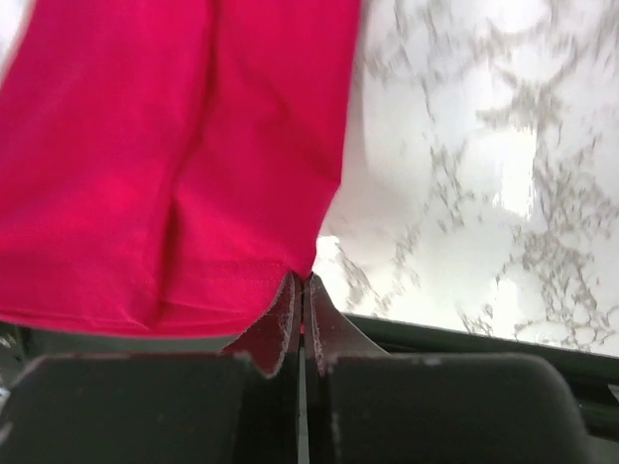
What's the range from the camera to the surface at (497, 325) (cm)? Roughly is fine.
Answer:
20 cm.
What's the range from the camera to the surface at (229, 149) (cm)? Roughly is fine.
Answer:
21 cm.
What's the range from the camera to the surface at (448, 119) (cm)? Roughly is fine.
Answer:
18 cm.
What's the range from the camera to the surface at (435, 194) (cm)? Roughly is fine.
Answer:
19 cm.
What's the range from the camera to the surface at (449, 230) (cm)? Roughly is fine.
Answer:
20 cm.
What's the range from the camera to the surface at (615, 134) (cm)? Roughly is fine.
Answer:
16 cm.
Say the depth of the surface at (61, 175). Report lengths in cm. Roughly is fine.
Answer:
21 cm.
